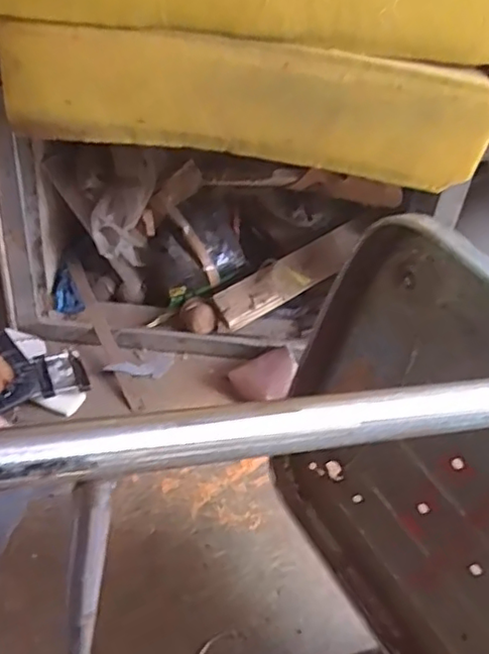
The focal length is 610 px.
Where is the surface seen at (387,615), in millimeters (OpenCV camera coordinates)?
(137, 279, 602)

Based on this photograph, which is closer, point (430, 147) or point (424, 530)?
point (424, 530)

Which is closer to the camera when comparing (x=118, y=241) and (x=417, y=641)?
(x=417, y=641)

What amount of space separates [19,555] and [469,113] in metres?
0.685

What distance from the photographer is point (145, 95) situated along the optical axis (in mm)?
666

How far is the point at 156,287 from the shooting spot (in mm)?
991

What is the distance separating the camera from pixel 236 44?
64.3cm

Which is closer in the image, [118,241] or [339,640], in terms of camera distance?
[339,640]

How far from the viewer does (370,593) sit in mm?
616

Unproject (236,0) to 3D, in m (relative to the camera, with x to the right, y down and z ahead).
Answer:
(-0.010, -0.329, 0.617)

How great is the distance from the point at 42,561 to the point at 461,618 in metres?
0.424

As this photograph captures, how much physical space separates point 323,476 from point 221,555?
0.515ft

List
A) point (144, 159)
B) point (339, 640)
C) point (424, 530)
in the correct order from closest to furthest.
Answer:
point (424, 530) → point (339, 640) → point (144, 159)

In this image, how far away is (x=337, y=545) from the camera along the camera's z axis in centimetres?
64.3

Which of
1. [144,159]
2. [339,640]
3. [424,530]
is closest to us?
[424,530]

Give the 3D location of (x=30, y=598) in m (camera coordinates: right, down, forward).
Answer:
(-0.225, 0.285, 0.629)

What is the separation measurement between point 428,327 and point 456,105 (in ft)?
1.020

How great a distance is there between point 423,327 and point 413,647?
1.028 feet

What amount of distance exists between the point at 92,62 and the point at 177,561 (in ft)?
1.814

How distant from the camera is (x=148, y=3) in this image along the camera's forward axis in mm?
636

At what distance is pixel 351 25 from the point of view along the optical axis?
63.3 centimetres

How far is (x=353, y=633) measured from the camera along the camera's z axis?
0.642m

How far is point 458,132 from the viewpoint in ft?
2.249
